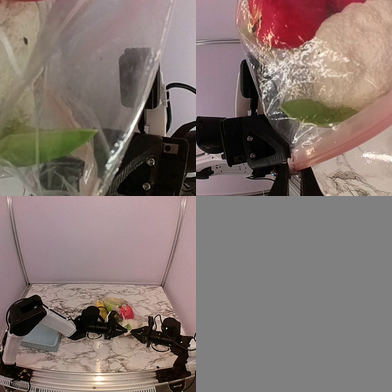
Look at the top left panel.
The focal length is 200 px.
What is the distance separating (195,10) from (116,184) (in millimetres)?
501

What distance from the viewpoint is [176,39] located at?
19.29 inches

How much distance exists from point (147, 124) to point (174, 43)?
0.384 meters

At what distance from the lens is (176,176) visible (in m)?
0.165

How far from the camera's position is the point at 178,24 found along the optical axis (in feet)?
1.546

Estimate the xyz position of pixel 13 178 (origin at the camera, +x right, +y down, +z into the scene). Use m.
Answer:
(-0.106, 0.103, 0.225)

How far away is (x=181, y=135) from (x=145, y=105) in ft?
0.321

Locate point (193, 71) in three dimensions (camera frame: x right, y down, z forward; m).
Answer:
(0.270, -0.076, 0.522)

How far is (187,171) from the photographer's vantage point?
0.729 ft

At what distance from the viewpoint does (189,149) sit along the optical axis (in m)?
0.220

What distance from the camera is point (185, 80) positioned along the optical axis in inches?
21.13

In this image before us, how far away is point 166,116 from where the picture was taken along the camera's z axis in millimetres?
191

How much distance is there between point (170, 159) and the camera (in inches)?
6.75

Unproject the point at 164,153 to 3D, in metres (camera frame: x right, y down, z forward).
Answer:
(0.062, 0.050, 0.174)

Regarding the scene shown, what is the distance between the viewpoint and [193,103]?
0.567 m
